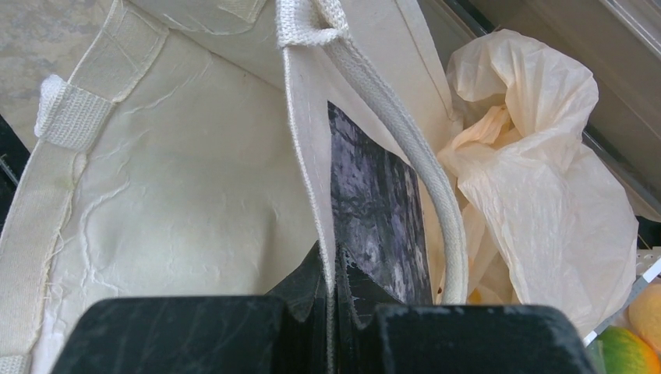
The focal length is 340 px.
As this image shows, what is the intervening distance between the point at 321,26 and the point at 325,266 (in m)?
0.075

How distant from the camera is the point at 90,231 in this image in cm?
25.4

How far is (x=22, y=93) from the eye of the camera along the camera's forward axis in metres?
0.412

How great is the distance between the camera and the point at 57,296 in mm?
237

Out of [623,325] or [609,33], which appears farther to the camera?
[623,325]

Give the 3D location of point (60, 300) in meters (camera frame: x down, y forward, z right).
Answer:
(0.077, 0.238, -0.197)

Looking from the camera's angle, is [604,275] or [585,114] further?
[604,275]

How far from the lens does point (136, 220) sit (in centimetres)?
28.4

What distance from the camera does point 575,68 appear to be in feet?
0.809

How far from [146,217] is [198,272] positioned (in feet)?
0.233

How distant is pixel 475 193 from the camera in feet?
0.702

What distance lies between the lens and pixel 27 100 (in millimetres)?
412

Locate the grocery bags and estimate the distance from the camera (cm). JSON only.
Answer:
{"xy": [538, 195], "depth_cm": 21.5}

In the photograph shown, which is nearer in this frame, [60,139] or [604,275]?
[60,139]

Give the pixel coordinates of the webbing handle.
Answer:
(438,187)

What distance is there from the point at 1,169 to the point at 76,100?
1.005ft

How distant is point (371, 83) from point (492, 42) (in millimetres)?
232

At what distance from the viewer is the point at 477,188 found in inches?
8.42

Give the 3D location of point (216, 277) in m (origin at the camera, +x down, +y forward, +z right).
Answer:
(0.085, 0.332, -0.119)
